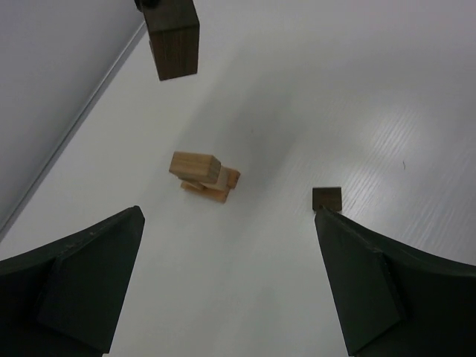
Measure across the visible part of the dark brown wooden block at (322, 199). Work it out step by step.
Physical size ~ 3.5 cm
Endpoints: (312, 199), (341, 199)
Size in pixels = 341 - 312 = 29 px
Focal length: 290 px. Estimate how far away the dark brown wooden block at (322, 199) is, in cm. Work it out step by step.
Depth = focal length * physical size / size in pixels = 290 * 3.5 / 29 = 35.0 cm
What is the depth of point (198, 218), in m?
0.43
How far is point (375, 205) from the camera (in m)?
0.36
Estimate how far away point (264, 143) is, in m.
0.43
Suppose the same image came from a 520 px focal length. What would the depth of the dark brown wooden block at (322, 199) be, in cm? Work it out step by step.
Depth = focal length * physical size / size in pixels = 520 * 3.5 / 29 = 62.8 cm
